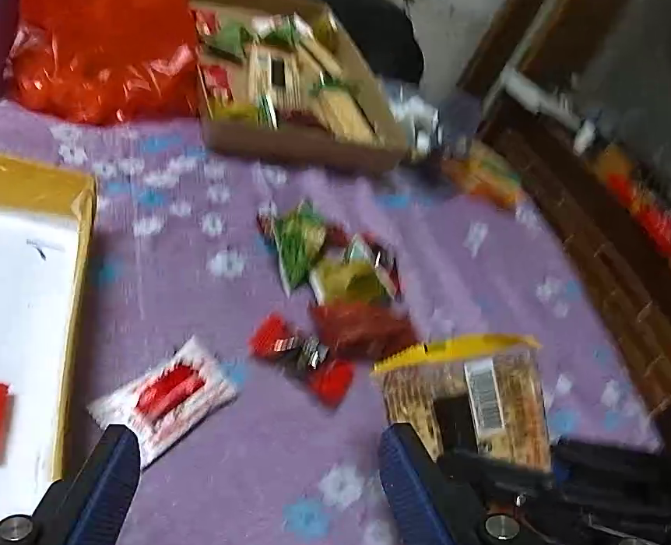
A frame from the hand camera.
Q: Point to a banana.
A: Not found
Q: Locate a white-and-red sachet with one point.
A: [167, 399]
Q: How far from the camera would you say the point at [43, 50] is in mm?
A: 321 mm
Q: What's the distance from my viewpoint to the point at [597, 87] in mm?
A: 1448 mm
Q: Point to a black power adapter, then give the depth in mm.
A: Not in frame
